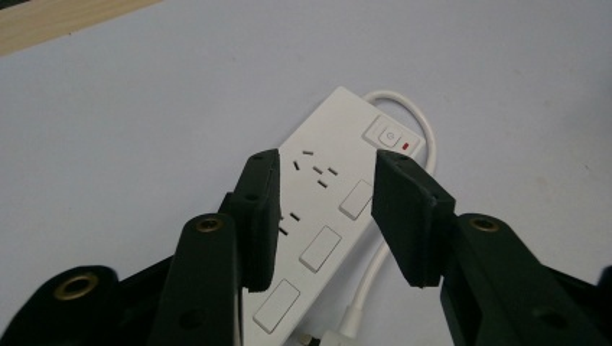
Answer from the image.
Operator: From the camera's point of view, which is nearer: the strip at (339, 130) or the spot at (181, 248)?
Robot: The spot at (181, 248) is in front.
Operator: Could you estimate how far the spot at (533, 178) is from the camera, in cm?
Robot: Close to 26.4 cm.
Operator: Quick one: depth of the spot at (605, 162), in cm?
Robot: About 27.7 cm from the camera.
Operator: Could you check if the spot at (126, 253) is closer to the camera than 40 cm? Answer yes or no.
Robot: Yes
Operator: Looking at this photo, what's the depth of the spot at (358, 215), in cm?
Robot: Looks like 21.4 cm.
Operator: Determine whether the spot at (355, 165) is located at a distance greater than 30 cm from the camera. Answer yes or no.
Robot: No
